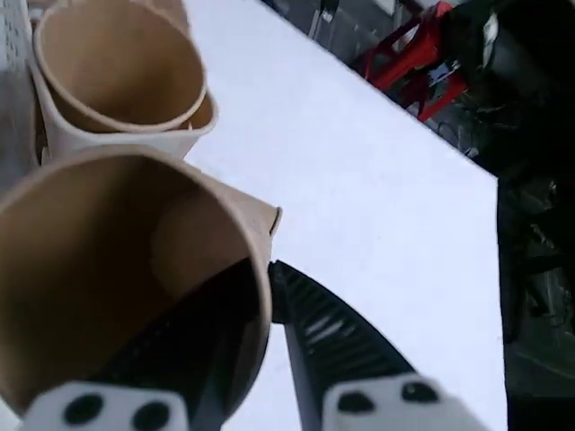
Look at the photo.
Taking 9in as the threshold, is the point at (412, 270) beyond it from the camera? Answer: yes
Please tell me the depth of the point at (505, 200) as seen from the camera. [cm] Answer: 209.2cm
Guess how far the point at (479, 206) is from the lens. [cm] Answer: 59.5cm
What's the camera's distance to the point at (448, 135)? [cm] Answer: 204.3cm
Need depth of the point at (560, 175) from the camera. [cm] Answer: 180.7cm
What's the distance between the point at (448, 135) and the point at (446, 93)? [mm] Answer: 544mm
